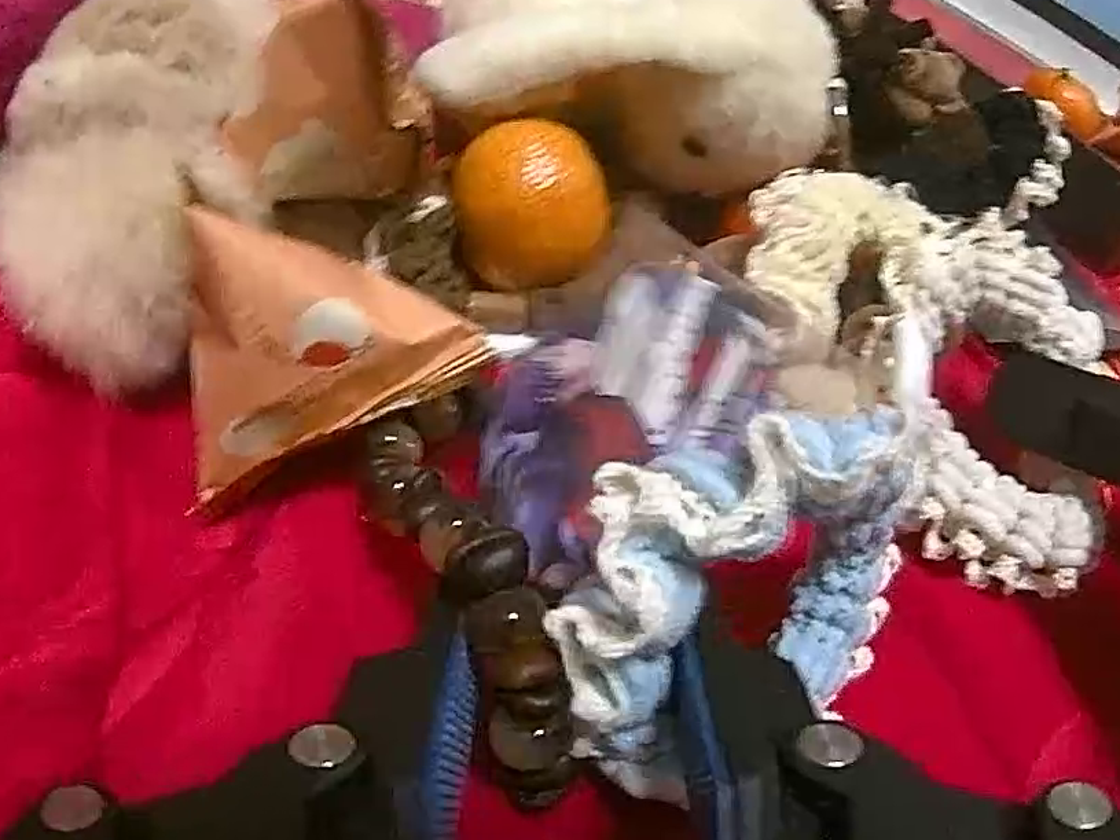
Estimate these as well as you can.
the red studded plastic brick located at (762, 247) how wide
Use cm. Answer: no red studded plastic brick in view
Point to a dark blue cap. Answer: no dark blue cap in this image
